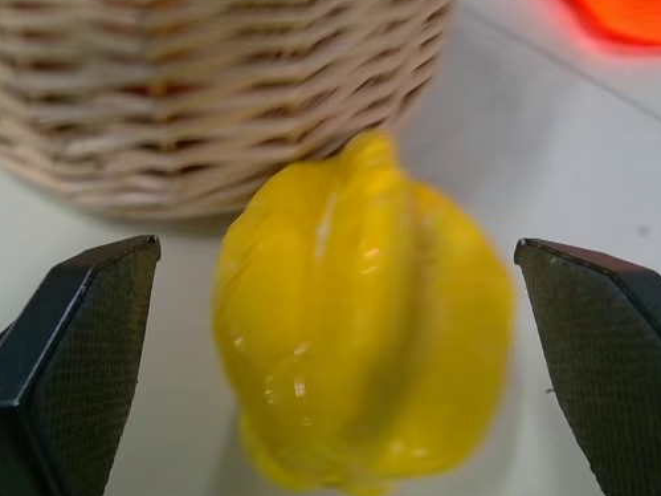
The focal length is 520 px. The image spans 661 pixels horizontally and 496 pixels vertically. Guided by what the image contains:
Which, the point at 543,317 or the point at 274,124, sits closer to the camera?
the point at 543,317

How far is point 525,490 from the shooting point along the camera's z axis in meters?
0.12

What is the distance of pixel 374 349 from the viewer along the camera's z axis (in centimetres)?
9.7

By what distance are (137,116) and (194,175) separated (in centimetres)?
2.3

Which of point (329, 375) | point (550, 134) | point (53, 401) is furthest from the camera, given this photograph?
point (550, 134)

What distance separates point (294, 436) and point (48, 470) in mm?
48

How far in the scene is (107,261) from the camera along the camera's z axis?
3.05 inches

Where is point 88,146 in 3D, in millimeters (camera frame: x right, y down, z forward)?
(-60, -25, 124)

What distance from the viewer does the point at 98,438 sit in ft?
0.23

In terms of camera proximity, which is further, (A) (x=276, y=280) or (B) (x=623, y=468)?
(A) (x=276, y=280)

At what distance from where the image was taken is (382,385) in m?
0.10

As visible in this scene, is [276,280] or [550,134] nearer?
[276,280]

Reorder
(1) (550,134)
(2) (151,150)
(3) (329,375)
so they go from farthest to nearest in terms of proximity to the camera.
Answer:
(1) (550,134)
(2) (151,150)
(3) (329,375)

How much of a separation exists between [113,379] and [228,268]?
0.138ft

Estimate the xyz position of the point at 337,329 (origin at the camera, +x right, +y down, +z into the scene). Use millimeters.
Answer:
(1, 15, 98)

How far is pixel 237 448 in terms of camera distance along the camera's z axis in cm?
11.5

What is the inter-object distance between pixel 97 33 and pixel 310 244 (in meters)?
0.06

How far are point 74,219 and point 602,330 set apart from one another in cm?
13.6

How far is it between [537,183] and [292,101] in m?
0.11

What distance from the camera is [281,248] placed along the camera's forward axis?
111 millimetres

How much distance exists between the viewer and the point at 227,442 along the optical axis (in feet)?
0.38

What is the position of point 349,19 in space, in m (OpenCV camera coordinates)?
(0.004, -0.053, 0.120)

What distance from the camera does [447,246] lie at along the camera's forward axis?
0.399 feet
